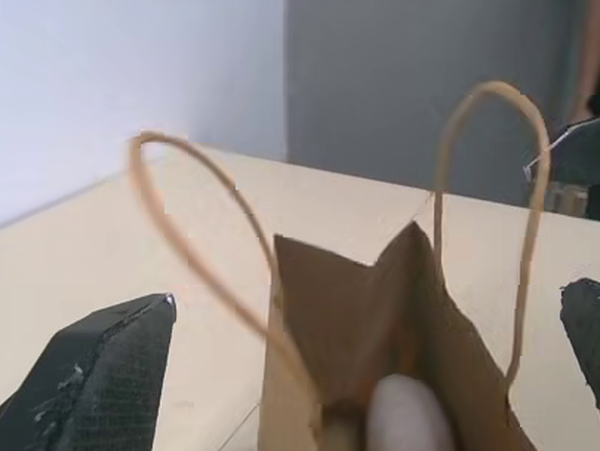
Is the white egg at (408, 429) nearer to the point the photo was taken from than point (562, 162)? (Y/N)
N
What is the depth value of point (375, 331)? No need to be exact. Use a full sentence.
Looking through the camera, point (375, 331) is about 0.31 metres away.
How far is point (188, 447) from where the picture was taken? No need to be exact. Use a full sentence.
The camera is separated from point (188, 447) by 0.35 metres.
